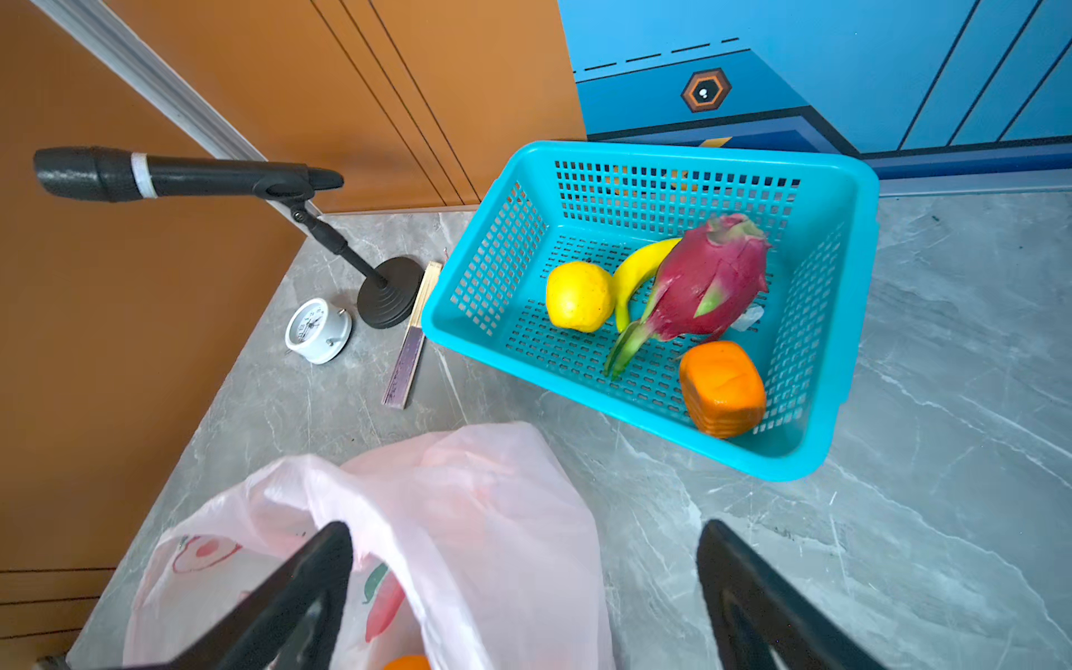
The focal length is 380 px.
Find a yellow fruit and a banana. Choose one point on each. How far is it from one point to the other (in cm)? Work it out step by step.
Yellow fruit: pixel (578, 282), depth ≈ 38.1 cm
Banana: pixel (638, 268), depth ≈ 40.9 cm
Offset across the image ≈ 7.1 cm
Depth offset = 40.9 − 38.1 = 2.8 cm
Total distance = √(offset across the image² + depth offset²) = √(7.1² + 2.8²) = 7.6 cm
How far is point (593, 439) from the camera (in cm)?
38.4
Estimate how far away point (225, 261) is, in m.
0.666
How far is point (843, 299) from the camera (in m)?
0.265
